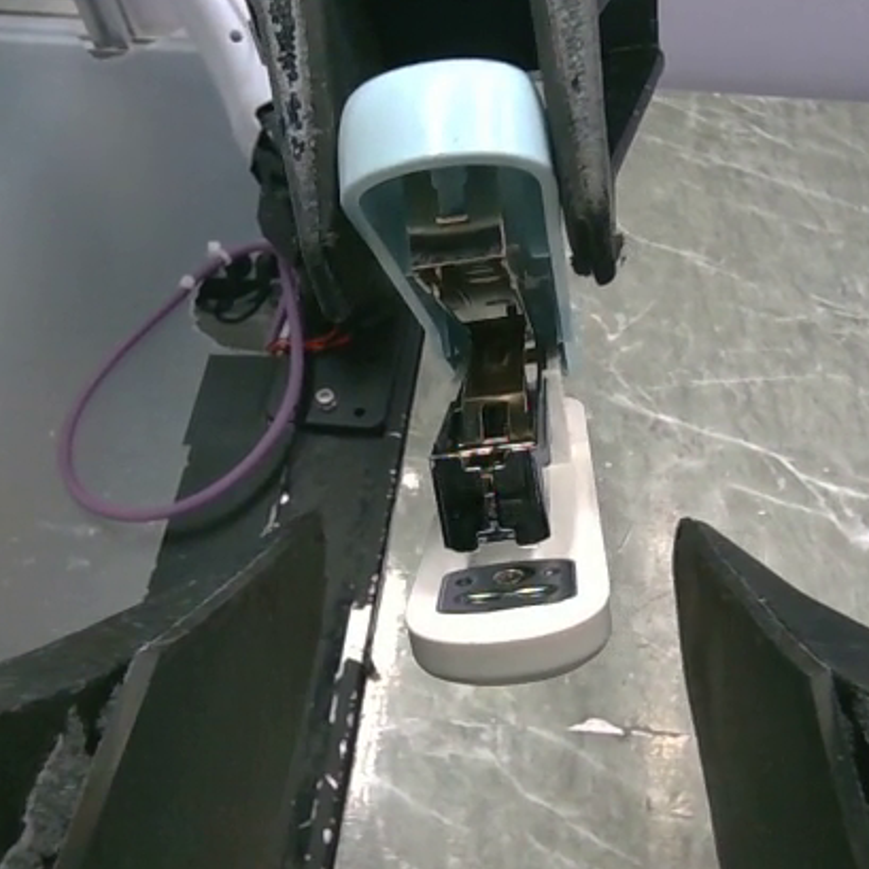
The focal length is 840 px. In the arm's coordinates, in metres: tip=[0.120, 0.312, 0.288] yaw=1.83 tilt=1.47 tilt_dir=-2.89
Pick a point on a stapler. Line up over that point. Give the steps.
Stapler: pixel (466, 211)
Spot straight below the gripper: (495, 542)
Offset right in the picture ≈ -0.004 m
Offset up in the picture ≈ 0.018 m
Picture right, in the arm's axes = (cos(yaw), sin(yaw)) = (cos(1.83), sin(1.83)) = (-0.256, 0.967)
Picture up, in the arm's axes = (-sin(yaw), cos(yaw)) = (-0.967, -0.256)
Move = offset right × picture right + offset up × picture up = -0.004 × (-0.256, 0.967) + 0.018 × (-0.967, -0.256) = (-0.016, -0.008) m
Goal = tip + move = (0.120, 0.312) + (-0.016, -0.008) = (0.104, 0.304) m
Distance to move = √((-0.016)² + (-0.008)²) = 0.018 m
Lined up already (within 0.02 m)? 0.018 < 0.02, so yes
